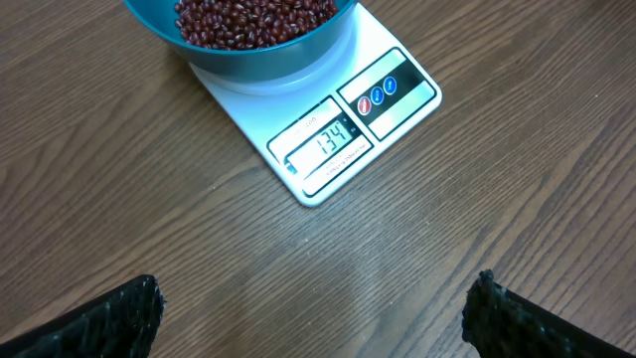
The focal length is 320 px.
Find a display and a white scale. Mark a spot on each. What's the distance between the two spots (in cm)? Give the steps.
Display: pixel (332, 138), depth ≈ 25.8 cm
White scale: pixel (321, 117), depth ≈ 26.0 cm
Difference in the image plane ≈ 1.9 cm
Depth difference = 26.0 − 25.8 = 0.2 cm
Distance = √(difference in the image plane² + depth difference²) = √(1.9² + 0.2²) = 1.9 cm
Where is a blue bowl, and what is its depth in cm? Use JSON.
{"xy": [261, 64], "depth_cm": 19.9}
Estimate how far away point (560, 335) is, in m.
0.063
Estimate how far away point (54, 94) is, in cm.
28.9
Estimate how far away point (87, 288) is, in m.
0.247
